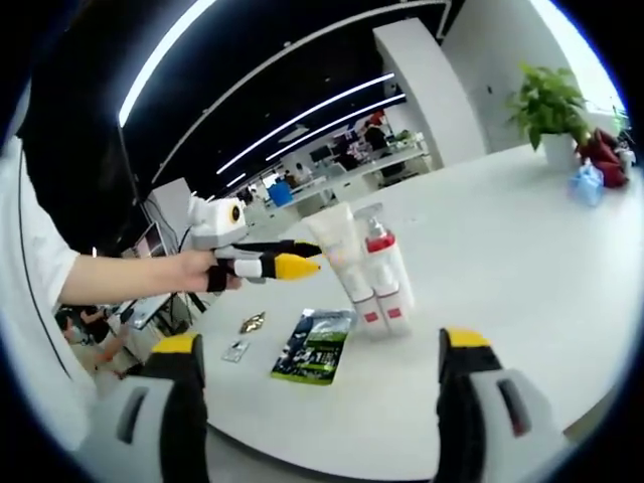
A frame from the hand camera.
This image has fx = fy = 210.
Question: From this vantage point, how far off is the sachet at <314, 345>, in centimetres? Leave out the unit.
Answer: 30.2

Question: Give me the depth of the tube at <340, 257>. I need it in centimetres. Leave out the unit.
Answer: 26.4

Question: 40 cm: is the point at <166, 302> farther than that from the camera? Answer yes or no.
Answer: Yes

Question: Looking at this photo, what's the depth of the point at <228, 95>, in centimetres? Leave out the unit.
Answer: 224.5

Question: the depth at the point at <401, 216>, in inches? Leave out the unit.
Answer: 24.6

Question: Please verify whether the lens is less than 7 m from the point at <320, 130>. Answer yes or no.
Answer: Yes

